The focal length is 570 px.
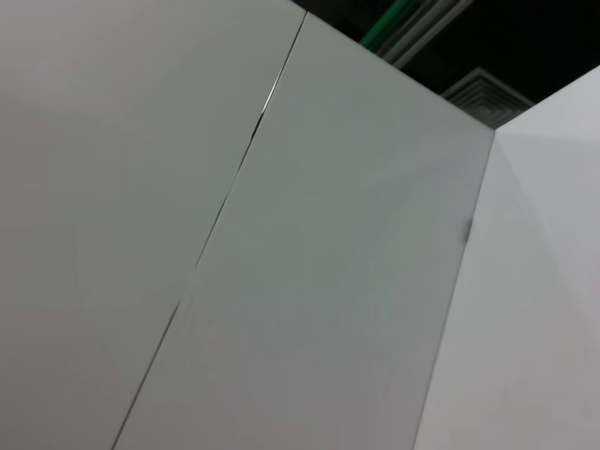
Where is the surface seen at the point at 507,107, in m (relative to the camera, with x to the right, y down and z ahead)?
(1.135, -0.675, 3.228)

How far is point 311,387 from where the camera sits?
764 millimetres

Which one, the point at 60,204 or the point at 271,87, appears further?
the point at 271,87

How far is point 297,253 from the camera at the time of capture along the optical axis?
82.5 centimetres

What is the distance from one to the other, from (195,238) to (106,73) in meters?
0.253

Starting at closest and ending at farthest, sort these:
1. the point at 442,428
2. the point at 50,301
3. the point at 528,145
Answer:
1. the point at 50,301
2. the point at 442,428
3. the point at 528,145

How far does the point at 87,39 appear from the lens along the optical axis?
774mm

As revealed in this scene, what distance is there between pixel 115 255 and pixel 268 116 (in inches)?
12.15

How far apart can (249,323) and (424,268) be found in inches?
12.43

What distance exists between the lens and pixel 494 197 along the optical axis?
96.3 centimetres

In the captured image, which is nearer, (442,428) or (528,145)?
(442,428)

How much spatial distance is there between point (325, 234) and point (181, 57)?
33.3 centimetres

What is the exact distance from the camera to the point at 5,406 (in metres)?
0.629

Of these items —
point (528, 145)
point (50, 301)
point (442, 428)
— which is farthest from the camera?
point (528, 145)

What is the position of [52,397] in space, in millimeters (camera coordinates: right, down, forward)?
(-286, 194, 648)

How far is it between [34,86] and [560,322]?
0.719 m

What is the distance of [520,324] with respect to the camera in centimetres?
75.9

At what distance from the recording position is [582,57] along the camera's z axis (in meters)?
2.772

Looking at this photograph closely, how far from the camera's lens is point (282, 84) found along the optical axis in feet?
2.897

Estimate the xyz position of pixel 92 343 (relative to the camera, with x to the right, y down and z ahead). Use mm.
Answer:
(-253, 138, 677)

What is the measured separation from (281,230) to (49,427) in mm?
381

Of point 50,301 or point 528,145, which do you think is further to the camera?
point 528,145

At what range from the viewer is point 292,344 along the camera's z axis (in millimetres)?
772
